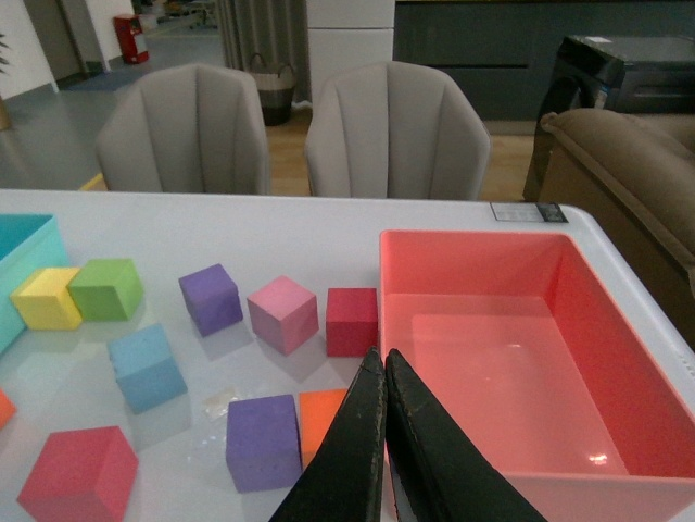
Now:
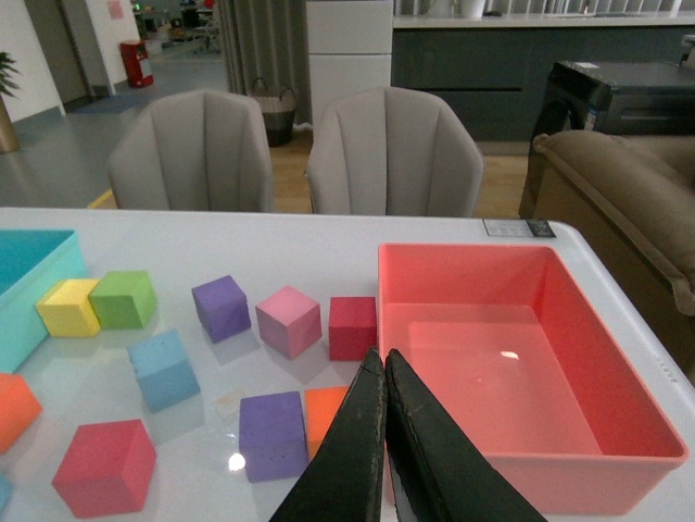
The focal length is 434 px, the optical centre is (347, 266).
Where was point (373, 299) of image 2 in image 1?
[373, 290]
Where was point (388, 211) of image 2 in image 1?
[389, 194]
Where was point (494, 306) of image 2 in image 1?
[503, 297]
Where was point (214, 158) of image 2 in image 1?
[207, 137]
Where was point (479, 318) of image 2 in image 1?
[487, 310]
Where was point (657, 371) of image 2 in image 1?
[680, 369]
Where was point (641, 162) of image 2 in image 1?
[655, 142]
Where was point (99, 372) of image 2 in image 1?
[79, 369]
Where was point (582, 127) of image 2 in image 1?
[593, 105]
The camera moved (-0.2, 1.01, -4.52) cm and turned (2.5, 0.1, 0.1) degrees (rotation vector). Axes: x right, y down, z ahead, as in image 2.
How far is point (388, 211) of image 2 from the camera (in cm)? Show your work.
Match in image 1: (389, 194)
Lens distortion: small
With the camera's turn undone = (389, 194) rotated by (-2.5, -0.1, -0.1) degrees = (388, 213)
Shift in y = 213 − 211 = 2 px, too small to triangulate
Depth ≈ 126.3 cm
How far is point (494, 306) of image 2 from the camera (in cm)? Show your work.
Match in image 1: (503, 297)
Lens distortion: small
With the camera's turn undone = (503, 297) rotated by (-2.5, -0.1, -0.1) degrees = (503, 316)
Shift in y = 316 − 306 = 10 px
Pixels from centre = 316 − 266 = 50 px
Depth = (focal length × move down − pixels from centre × move ahead) / shift = (434 × 1.01 − 50 × (-4.52)) / 10 = (438.34 − (-226)) / 10 = 664.34 / 10 = 66.4 cm
